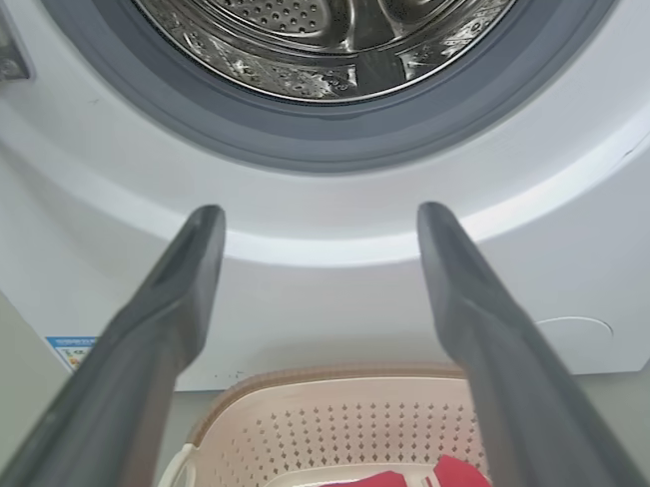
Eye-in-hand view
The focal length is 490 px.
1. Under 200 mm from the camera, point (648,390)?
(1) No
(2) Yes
(1)
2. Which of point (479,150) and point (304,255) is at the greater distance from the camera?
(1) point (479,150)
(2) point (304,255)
(2)
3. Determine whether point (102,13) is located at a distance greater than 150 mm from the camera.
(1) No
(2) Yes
(2)
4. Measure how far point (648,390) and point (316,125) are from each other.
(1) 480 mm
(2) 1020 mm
(1)
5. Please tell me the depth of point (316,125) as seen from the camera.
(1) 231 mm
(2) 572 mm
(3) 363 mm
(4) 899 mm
(3)
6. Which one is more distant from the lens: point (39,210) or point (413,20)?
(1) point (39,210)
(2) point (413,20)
(2)
